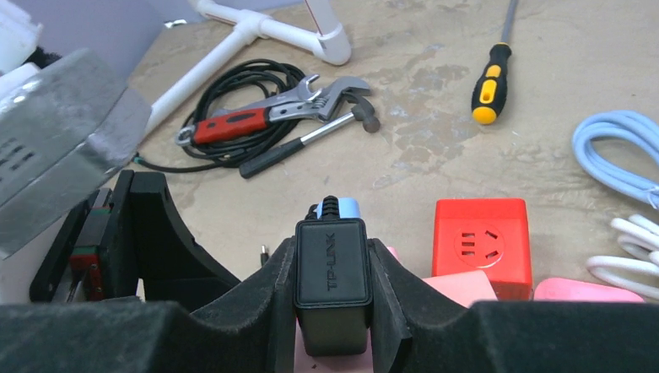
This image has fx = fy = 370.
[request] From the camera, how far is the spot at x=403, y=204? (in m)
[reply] Roughly 0.333 m from the viewpoint.
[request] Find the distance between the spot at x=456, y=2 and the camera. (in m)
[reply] Depth: 0.458 m.
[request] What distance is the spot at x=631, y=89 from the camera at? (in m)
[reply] The depth is 0.311 m.
